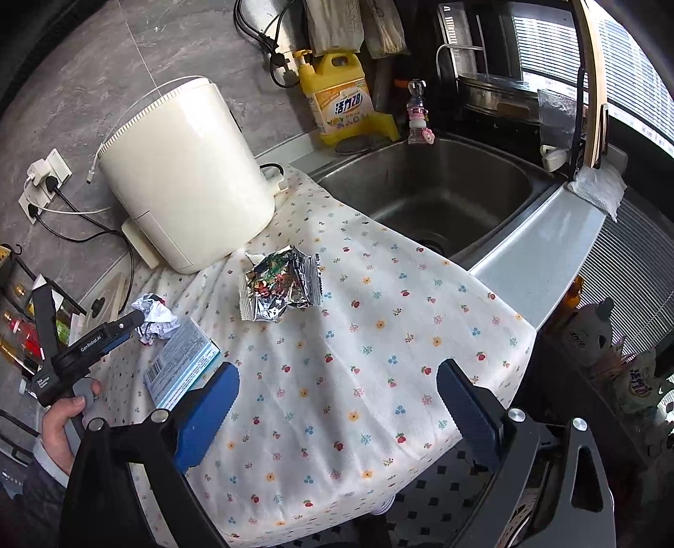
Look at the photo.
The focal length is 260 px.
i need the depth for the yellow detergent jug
17.1 inches.
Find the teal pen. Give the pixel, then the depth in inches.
Not in frame.
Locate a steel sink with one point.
(438, 199)
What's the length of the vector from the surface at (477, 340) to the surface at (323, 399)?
5.2 inches.
